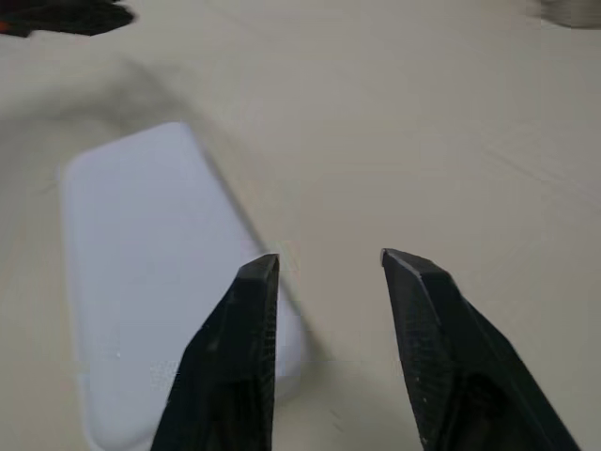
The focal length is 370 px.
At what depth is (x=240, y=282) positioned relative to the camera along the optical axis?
0.253ft

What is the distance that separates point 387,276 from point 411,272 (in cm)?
1.8

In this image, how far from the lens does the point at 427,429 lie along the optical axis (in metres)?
0.068

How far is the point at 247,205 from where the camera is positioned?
0.733ft

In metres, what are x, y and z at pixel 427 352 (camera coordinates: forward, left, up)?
(0.068, -0.025, -0.024)

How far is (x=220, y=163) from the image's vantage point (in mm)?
255

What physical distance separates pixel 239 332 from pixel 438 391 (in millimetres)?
36

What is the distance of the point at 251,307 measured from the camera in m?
0.070

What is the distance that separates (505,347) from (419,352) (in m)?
0.016

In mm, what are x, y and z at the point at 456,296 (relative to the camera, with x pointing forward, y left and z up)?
(69, -30, -13)

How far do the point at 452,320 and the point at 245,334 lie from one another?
0.119 ft

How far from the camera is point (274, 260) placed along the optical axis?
0.093m

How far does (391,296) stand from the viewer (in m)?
0.093

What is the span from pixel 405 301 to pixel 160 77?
14.56 inches

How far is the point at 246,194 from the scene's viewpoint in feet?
0.755

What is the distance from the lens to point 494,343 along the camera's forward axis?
0.202 ft

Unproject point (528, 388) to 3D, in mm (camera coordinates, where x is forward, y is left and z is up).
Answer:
(58, -37, -26)
